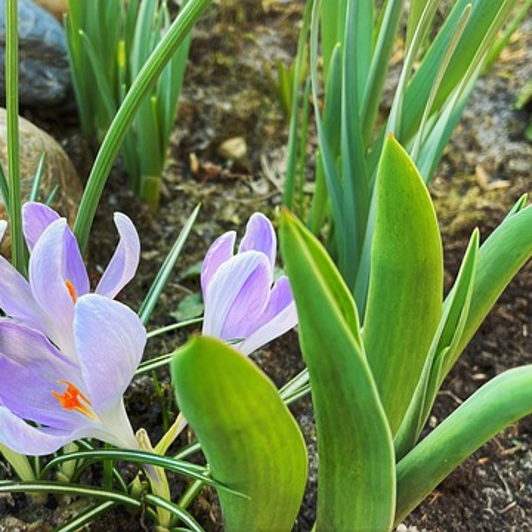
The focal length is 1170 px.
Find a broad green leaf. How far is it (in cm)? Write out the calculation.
Pixel: (402, 282)
Edges: (393, 138), (393, 430)
Span in the image = 430 − 138 = 292 px
Physical span ≈ 9.2 cm
Depth = focal length × physical span / span in the image = 1170 × 9.2 / 292 = 36.9 cm
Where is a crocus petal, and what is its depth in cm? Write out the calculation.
Pixel: (58, 281)
Edges: (55, 222), (62, 350)
Span in the image = √((62 − 55)² + (350 − 222)²) = 128 px
Physical span ≈ 4.1 cm
Depth = focal length × physical span / span in the image = 1170 × 4.1 / 128 = 37.5 cm
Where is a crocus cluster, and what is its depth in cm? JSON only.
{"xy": [39, 324], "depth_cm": 39.0}
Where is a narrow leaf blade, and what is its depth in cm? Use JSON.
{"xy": [491, 418], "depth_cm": 34.6}
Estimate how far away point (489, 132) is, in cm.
72.9
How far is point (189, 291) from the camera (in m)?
0.61
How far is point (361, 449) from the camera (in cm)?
35.5
